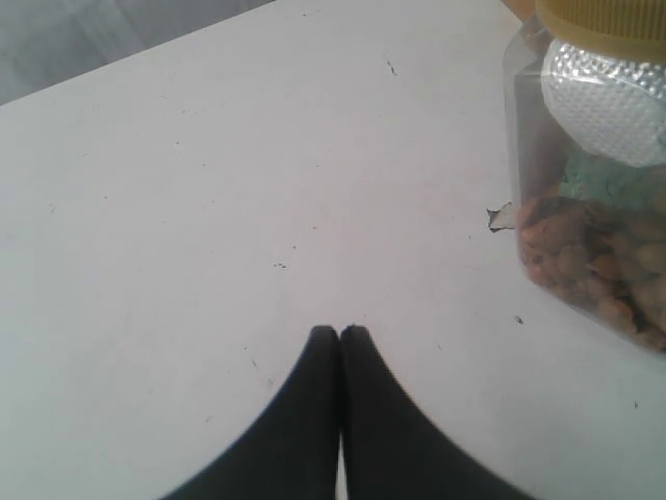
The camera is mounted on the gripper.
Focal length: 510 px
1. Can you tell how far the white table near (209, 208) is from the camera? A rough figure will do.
Roughly 393 millimetres.
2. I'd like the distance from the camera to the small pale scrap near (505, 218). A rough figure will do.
Maybe 302 millimetres.
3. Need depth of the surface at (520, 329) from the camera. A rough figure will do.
Close to 251 millimetres.
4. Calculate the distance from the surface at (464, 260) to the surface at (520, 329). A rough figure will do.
Around 52 millimetres.
